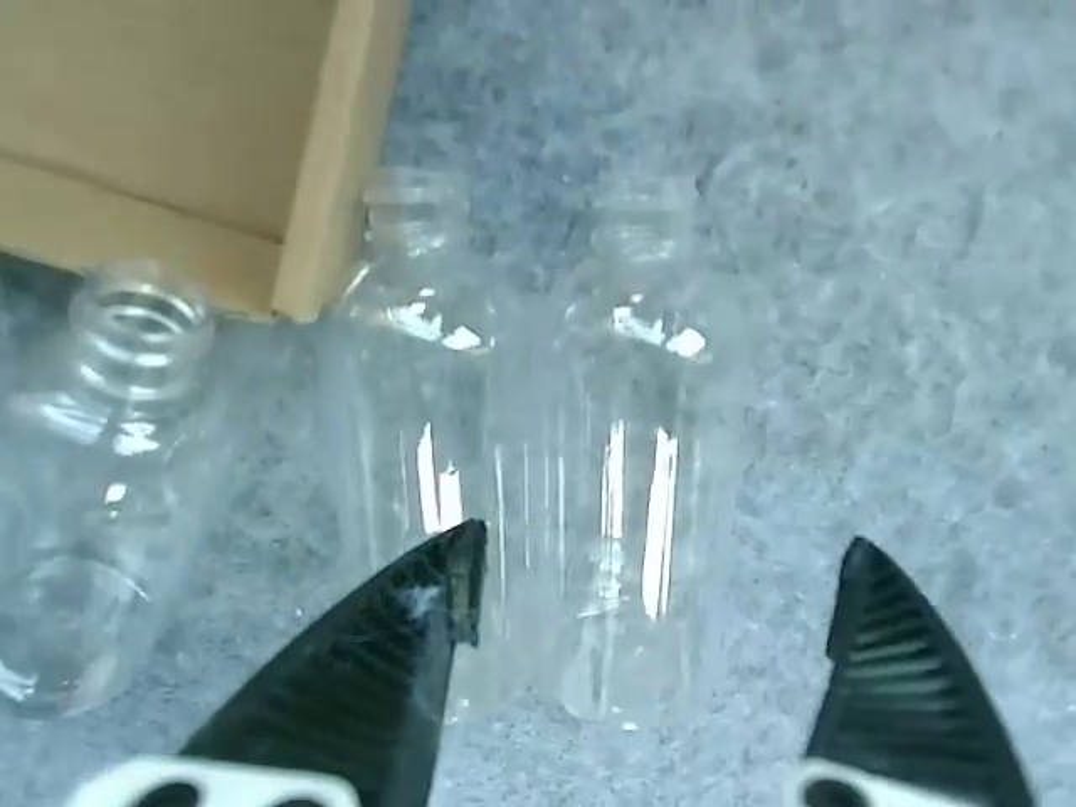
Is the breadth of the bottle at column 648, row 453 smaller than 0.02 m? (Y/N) N
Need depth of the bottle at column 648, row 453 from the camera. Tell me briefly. Roughly 0.179 m from the viewpoint.
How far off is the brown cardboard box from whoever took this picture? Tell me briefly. That's 0.153 m.
